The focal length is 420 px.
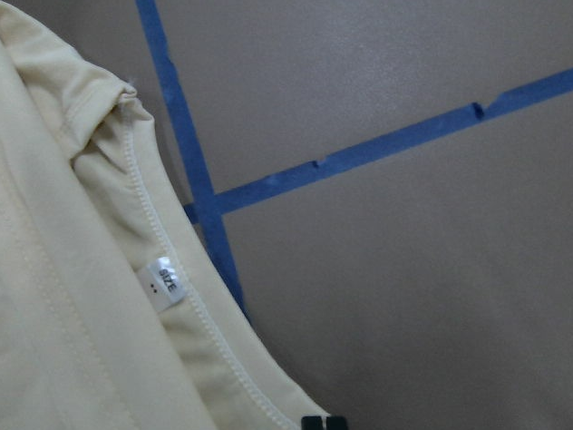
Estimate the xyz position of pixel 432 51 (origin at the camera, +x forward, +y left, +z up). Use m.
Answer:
(0.193, -0.067, 0.076)

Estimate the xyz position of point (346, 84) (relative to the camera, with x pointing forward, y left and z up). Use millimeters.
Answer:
(194, -28, 60)

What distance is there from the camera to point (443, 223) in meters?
0.174

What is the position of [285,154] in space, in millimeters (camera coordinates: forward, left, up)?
(190, 1, 27)

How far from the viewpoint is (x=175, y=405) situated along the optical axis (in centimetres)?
16.0

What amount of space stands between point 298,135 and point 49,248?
118mm

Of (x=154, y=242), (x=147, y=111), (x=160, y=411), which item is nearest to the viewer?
(x=160, y=411)

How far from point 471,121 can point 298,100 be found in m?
0.077

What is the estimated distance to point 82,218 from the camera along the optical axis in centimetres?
17.8

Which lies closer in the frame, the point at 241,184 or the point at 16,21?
the point at 241,184

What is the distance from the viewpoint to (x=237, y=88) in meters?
0.201

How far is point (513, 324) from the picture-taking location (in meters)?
0.161

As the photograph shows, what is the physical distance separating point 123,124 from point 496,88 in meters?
0.170

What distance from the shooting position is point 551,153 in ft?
0.575

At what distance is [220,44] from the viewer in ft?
0.683

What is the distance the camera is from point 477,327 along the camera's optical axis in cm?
16.2

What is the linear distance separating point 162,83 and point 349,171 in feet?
0.335

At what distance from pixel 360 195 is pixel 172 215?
0.082 metres

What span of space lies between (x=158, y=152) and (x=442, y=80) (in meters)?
0.134

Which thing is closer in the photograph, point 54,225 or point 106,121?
point 54,225

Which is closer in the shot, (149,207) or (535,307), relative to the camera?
(535,307)

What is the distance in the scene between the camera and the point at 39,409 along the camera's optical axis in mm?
171

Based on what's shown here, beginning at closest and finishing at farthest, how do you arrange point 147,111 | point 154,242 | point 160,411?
point 160,411 < point 154,242 < point 147,111
